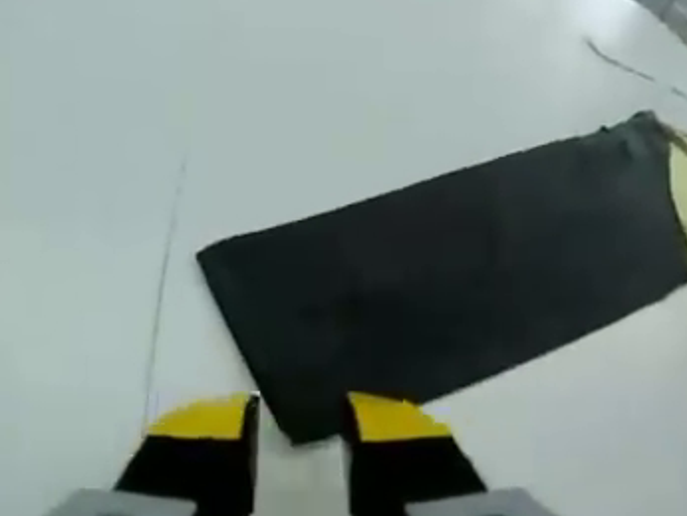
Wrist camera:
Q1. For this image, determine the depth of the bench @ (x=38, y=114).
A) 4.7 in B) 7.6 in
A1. B

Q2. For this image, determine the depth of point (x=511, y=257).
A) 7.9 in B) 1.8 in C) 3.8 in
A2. A

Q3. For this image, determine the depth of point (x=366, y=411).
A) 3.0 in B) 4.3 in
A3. B

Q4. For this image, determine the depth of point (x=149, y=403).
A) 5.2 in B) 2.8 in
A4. A

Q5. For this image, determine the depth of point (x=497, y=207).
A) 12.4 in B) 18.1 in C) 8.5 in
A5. C

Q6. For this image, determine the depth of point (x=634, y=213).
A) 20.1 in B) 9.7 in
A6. B

